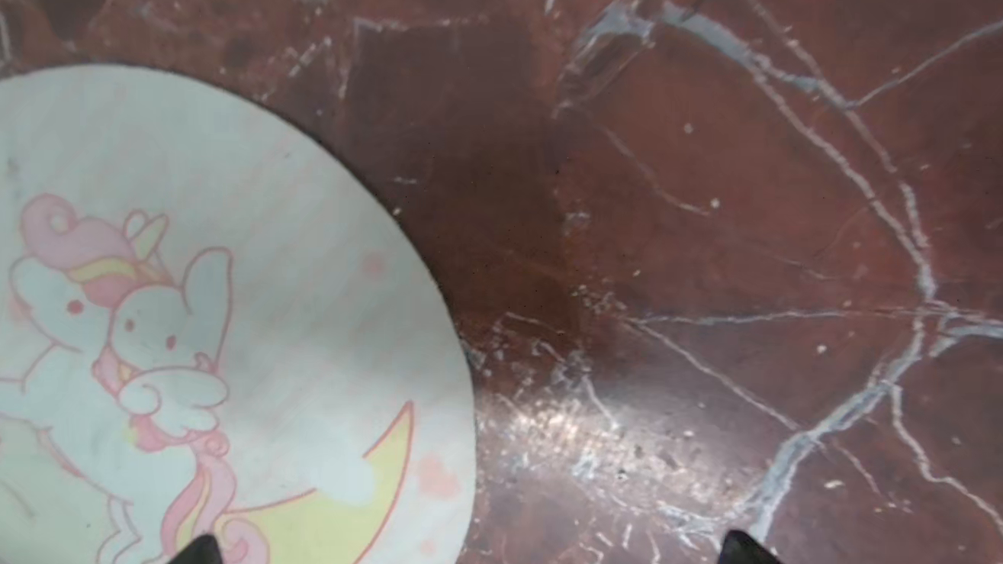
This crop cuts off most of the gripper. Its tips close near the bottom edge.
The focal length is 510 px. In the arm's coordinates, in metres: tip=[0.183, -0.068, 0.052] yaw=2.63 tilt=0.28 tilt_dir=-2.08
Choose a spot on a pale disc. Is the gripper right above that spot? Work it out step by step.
Pale disc: at (197, 222)
Where the gripper would land: (468, 435)
Gap right in the image ≈ -0.067 m
Gap up in the image ≈ 0.053 m
Image right, in the arm's axes = (cos(yaw), sin(yaw)) = (cos(2.63), sin(2.63)) = (-0.872, 0.490)
Image up, in the arm's axes = (-sin(yaw), cos(yaw)) = (-0.490, -0.872)
Move = gap right * image right + gap up * image up = -0.067 * (-0.872, 0.490) + 0.053 * (-0.490, -0.872) = (0.032, -0.079) m
Target = tip + move = (0.183, -0.068) + (0.032, -0.079) = (0.215, -0.147) m
Length of the move = sqrt(0.032^2 + (-0.079)^2) = 0.085 m
Lined up (within 0.02 m)? 0.085 >= 0.02, so no
